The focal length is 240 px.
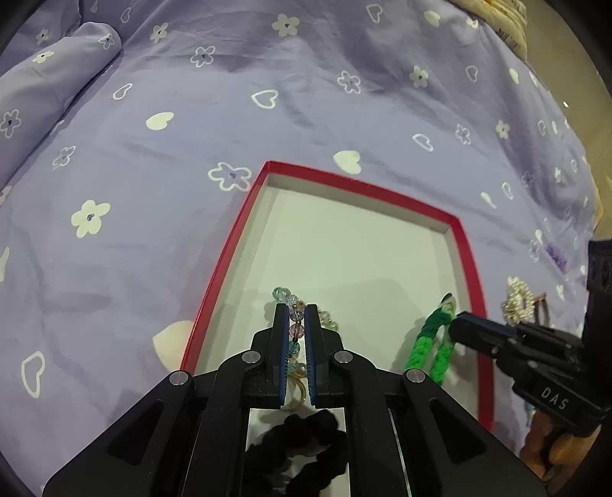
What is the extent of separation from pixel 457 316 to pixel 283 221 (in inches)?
6.15

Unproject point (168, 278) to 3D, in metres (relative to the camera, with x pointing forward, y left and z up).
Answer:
(0.147, 0.088, -0.018)

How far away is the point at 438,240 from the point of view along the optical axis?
22.3cm

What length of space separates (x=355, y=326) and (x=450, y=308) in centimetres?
7.2

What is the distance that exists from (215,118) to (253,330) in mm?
245

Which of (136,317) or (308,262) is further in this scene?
(308,262)

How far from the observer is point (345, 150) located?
27.1 cm

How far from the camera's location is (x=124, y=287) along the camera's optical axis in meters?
0.14

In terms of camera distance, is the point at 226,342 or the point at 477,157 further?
the point at 477,157

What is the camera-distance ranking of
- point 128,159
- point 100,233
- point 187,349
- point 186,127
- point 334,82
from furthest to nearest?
1. point 334,82
2. point 186,127
3. point 128,159
4. point 100,233
5. point 187,349

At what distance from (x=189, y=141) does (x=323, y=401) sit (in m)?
0.26

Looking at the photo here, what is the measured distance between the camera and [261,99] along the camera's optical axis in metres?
0.27

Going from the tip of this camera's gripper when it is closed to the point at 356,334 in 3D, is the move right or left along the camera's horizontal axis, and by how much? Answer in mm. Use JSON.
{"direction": "right", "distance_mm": 43}

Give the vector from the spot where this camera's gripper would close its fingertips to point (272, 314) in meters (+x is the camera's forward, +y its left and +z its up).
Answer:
(0.022, 0.015, -0.006)

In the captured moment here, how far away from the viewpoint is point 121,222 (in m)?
0.16

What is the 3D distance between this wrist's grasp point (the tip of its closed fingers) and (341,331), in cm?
4.4

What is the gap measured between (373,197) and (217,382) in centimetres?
20.7

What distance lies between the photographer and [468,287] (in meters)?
0.18

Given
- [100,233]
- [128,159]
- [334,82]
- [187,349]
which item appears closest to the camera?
[187,349]

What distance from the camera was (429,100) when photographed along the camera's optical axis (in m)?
0.31

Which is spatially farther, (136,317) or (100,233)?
(100,233)

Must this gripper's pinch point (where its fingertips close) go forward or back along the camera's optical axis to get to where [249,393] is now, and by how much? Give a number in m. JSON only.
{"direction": "back", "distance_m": 0.064}

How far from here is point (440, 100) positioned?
0.31 m

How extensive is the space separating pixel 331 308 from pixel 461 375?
0.13 m

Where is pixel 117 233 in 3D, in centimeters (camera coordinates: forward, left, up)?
(15.3, 14.5, 1.5)

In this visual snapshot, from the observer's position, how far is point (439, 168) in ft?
0.92

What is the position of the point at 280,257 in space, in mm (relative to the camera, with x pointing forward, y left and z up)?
(179, 11, -4)
